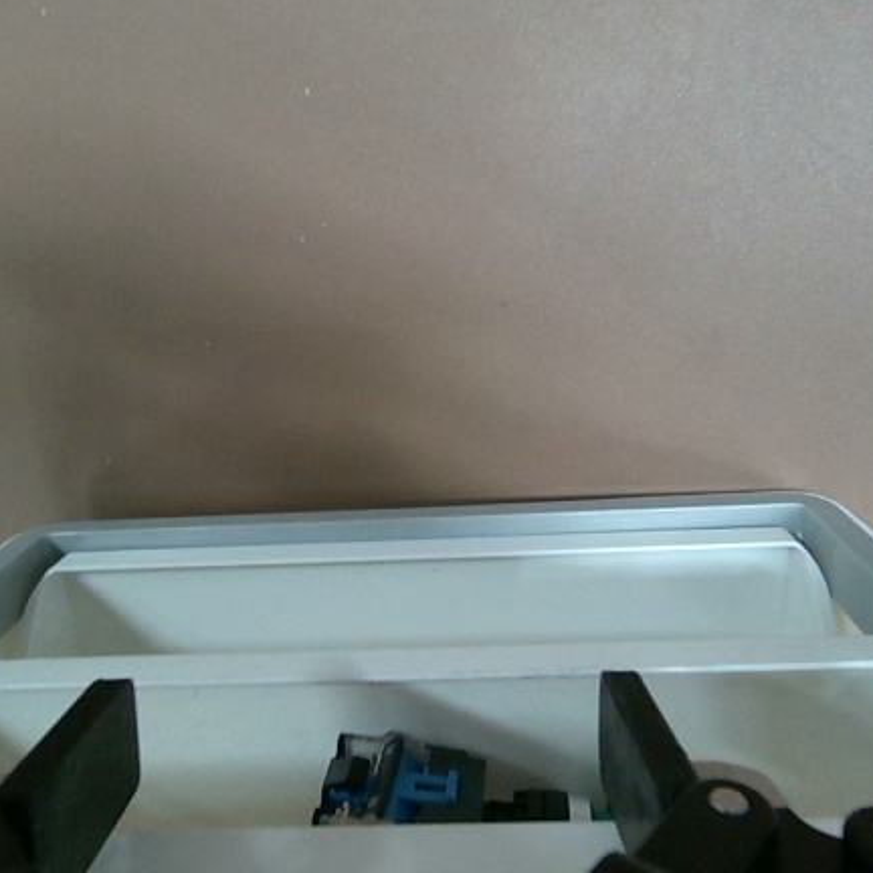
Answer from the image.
What does the arm have to do, in the gripper's frame, to bring its fingertips to the drawer at (437,702) (mm)?

14 mm to the right; 17 mm down; 30 mm forward.

